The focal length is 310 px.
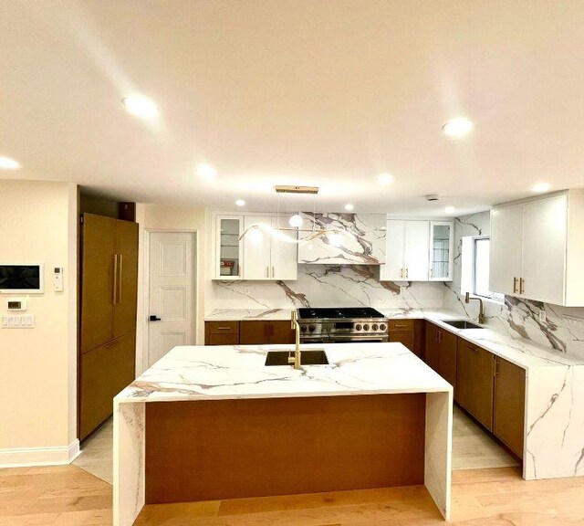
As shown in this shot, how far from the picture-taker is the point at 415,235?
433 cm

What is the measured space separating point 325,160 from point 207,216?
2515mm

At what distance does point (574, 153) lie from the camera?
5.43 ft

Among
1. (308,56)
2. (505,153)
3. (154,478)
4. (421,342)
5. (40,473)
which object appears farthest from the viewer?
(421,342)

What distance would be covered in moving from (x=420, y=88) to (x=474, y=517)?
2496 millimetres

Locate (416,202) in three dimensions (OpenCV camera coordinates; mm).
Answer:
(1321, -644, 3248)

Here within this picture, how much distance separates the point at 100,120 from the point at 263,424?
6.39 ft

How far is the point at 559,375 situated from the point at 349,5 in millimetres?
2900

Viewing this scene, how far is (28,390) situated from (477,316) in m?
4.71

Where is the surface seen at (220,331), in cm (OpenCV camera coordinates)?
(-89, 86, 381)

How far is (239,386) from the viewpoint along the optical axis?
1810 millimetres

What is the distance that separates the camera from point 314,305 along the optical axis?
446 centimetres

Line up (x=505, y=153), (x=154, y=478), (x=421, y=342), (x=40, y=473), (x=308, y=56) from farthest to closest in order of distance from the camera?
(x=421, y=342), (x=40, y=473), (x=154, y=478), (x=505, y=153), (x=308, y=56)

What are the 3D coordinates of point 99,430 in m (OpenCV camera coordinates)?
(-1.86, 1.61, 2.95)

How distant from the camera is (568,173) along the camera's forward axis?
2.02 m

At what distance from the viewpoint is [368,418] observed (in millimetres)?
2119

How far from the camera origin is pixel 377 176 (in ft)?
7.18

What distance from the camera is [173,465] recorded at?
2002 mm

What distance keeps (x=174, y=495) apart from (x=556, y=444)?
2.80 metres

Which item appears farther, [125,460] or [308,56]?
[125,460]

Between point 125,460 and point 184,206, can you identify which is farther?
point 184,206

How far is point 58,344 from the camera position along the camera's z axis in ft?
8.22
